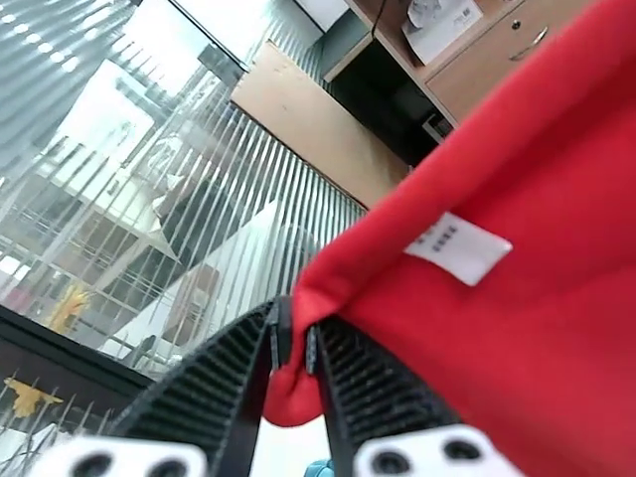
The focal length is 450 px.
Estimate the camera's range to point (29, 151). Give it in inches.
~32.4 in
Q: distance between point (501, 401) and point (29, 151)? Give it in inches.
~36.3 in
Determine whether point (501, 401) is located at a distance greater than 3.8 in from the camera.
Yes
What's the depth of point (15, 91) in this frame? Give it in inches.
~33.9 in
